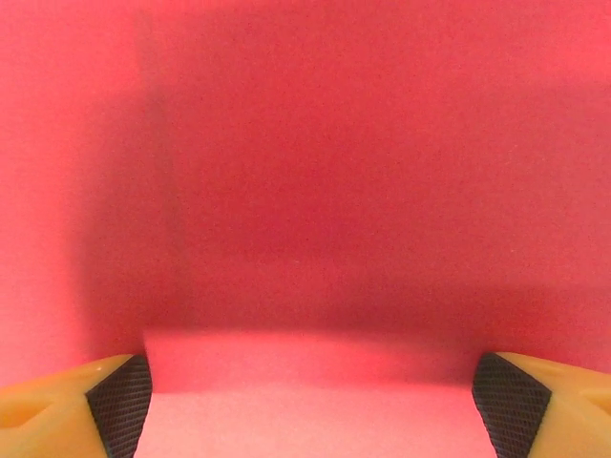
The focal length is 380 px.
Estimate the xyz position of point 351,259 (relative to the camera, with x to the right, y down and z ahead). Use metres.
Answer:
(0.010, 0.006, 0.082)

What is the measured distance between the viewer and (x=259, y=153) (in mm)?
76

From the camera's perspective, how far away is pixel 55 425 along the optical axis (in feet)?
0.20

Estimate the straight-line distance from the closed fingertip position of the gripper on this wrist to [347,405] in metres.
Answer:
0.01

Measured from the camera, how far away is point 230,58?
70mm

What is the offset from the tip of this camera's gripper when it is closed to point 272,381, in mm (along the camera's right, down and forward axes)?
(-10, 2, 0)

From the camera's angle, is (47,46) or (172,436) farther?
(172,436)

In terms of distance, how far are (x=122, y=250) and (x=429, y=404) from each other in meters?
0.08

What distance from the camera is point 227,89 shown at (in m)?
0.07

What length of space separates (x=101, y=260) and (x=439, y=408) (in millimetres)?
89

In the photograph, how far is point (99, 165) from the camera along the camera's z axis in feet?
0.26

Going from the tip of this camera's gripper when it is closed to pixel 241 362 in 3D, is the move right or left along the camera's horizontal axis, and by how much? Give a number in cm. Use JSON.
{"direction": "left", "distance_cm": 1.8}

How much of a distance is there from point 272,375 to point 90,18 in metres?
0.09

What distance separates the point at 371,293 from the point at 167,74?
0.202ft

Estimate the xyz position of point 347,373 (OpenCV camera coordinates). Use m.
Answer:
(0.010, 0.034, 0.092)

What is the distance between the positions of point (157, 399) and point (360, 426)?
0.05 m

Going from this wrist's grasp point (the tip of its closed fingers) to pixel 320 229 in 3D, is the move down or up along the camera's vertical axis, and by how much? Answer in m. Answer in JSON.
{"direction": "up", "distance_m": 0.035}

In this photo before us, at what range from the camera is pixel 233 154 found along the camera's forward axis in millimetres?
76

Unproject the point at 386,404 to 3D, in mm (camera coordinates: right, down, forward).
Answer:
(20, 43, 94)

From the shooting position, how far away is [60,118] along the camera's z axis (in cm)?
7.6

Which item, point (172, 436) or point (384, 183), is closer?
point (384, 183)

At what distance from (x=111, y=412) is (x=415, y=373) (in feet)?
0.22

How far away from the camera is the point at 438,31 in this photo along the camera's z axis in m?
0.07

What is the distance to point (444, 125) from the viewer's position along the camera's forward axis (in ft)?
0.24
